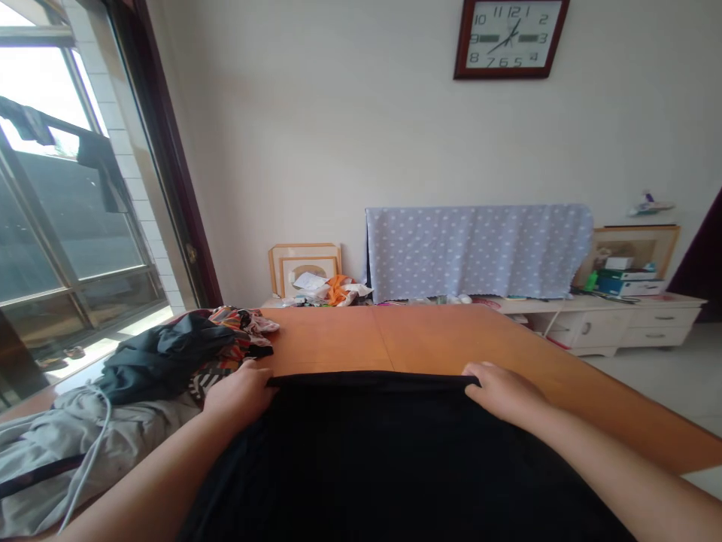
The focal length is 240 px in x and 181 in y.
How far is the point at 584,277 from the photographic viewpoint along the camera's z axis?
197.4 centimetres

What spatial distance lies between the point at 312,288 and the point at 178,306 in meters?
0.888

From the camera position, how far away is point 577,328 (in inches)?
67.38

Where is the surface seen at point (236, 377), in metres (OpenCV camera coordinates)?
(-0.194, 0.219, 0.350)

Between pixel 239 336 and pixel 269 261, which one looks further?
pixel 269 261

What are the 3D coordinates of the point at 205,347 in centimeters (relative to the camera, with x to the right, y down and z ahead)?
(-31.4, 20.5, 45.2)

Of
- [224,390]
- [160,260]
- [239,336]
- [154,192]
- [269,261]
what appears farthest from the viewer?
[269,261]

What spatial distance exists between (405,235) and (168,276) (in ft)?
4.781

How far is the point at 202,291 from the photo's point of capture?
138.2 cm

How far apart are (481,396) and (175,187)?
157.1 centimetres

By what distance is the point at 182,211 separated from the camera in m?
1.189

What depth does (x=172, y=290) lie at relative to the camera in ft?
4.639

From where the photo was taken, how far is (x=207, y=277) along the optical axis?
1379mm

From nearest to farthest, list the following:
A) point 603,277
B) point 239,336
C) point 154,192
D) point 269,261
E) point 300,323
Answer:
1. point 239,336
2. point 300,323
3. point 154,192
4. point 269,261
5. point 603,277

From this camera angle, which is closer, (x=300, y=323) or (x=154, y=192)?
(x=300, y=323)

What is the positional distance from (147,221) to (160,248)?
19.5 centimetres

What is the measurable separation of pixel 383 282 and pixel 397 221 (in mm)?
474

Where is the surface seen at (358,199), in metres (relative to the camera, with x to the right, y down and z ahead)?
(-0.030, -0.781, 2.018)

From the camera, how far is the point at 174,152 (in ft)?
3.661

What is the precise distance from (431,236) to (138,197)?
5.246ft

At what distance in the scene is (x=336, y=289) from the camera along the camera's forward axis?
1.435 metres

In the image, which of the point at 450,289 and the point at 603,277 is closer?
the point at 450,289

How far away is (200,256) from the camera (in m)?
1.311
